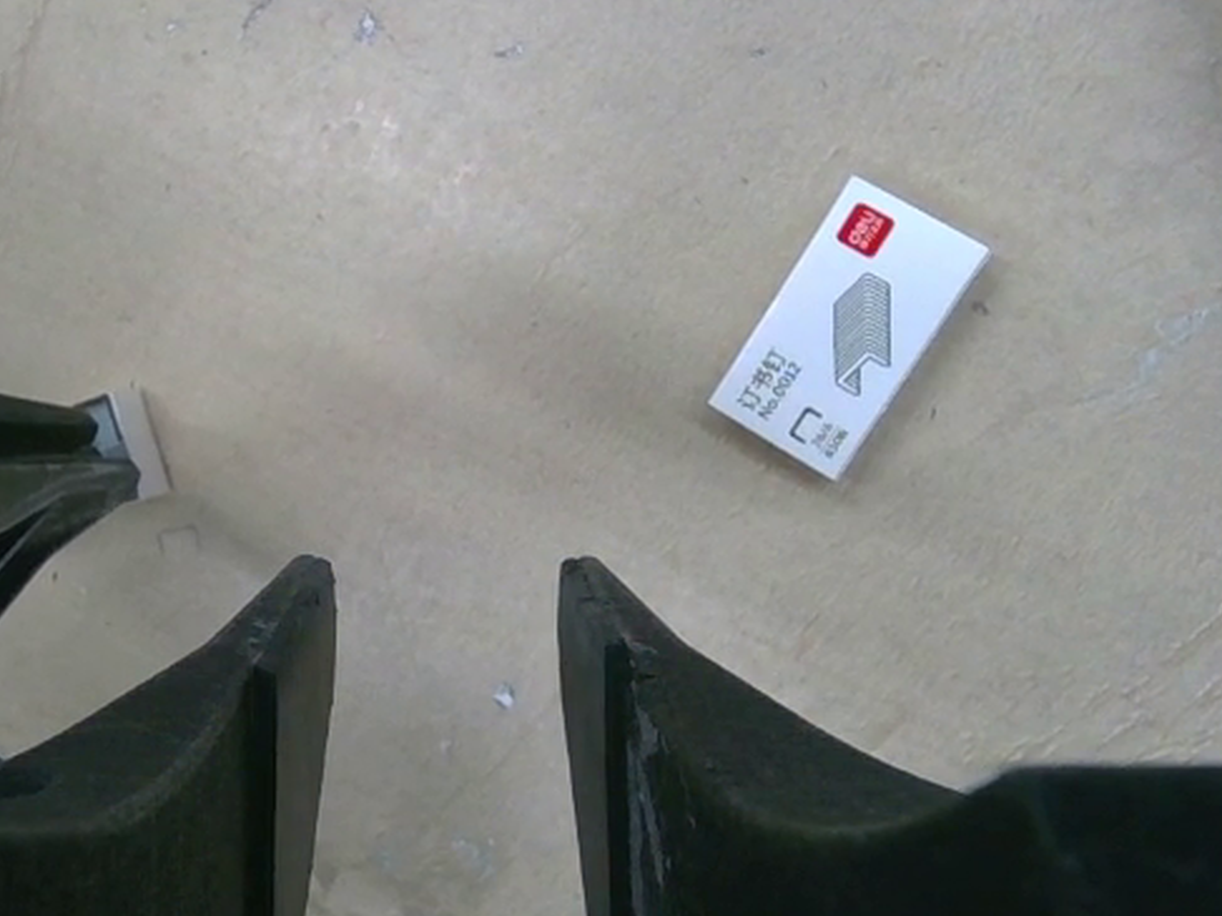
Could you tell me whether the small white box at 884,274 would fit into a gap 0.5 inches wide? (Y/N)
N

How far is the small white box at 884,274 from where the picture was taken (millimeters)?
about 215 millimeters

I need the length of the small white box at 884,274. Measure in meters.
about 0.053 meters

